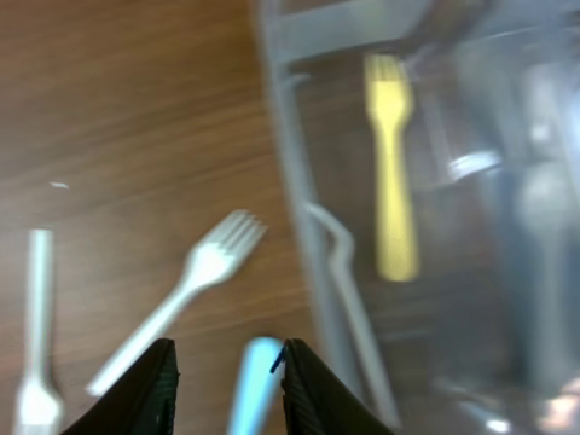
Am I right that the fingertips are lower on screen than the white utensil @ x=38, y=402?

no

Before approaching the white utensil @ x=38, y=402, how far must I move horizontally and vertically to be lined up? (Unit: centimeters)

13.9 left, then 16.8 down

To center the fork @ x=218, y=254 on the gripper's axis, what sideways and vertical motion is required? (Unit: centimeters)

1.1 left, then 7.6 down

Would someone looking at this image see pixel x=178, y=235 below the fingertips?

no

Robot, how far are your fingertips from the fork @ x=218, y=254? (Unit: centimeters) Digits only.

18.9

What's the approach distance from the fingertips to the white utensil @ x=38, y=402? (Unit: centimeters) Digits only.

12.0

